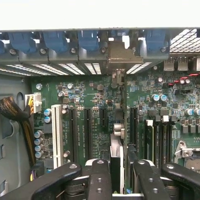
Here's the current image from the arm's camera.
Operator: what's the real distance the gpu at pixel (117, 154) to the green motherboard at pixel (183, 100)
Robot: 142 mm.
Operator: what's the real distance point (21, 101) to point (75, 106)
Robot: 68 mm.
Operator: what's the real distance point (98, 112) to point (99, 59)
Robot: 118 mm.
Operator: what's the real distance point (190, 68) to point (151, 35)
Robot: 136 mm.
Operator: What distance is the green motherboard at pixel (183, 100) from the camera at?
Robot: 218 mm.
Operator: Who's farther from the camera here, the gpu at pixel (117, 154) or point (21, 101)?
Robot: Point (21, 101).
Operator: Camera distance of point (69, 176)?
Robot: 93 mm.
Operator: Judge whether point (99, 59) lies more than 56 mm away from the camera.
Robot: Yes.
